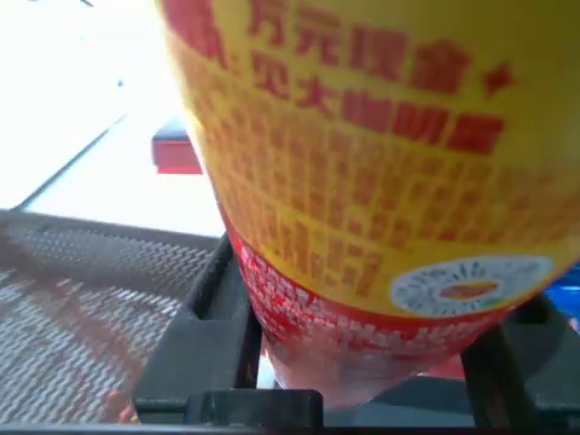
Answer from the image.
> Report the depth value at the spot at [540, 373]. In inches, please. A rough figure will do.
3 in
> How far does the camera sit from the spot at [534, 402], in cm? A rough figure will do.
6 cm
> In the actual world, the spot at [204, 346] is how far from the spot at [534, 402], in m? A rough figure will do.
0.06 m
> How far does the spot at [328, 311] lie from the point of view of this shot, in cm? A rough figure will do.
6 cm
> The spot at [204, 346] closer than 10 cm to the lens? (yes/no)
Yes
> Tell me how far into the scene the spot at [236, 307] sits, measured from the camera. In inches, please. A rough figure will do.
3 in
